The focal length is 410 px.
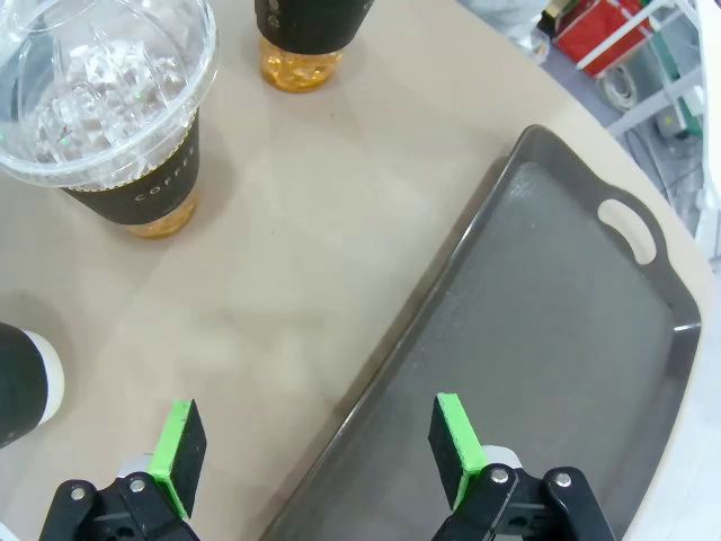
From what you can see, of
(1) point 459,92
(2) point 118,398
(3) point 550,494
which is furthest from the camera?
(1) point 459,92

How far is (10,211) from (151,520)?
26.1cm

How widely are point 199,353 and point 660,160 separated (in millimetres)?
2502

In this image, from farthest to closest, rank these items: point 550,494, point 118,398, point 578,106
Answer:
point 578,106 → point 118,398 → point 550,494

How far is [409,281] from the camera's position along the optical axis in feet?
0.887

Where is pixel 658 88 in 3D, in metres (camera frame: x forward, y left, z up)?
(2.001, -2.000, 1.288)

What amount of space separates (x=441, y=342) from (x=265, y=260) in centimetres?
12.6

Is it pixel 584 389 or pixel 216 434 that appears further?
pixel 584 389

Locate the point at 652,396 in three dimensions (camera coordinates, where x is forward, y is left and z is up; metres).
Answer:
(0.317, -0.286, -0.114)

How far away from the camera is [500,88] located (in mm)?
322

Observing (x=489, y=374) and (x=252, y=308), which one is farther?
(x=489, y=374)

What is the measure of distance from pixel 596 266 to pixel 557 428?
5.61 inches

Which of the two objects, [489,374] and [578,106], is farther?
[578,106]

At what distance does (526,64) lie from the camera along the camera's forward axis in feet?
1.111

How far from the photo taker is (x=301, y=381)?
24.3 centimetres

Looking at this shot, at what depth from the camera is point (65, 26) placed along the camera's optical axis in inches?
2.78

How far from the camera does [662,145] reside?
6.054ft

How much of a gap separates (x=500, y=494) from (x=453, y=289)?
201mm

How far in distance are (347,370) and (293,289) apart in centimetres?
6.1

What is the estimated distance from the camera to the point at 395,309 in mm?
265

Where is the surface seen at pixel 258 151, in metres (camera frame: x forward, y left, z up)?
(0.258, 0.069, 0.086)

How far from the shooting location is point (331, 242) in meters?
0.261

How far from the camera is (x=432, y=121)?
0.296 m
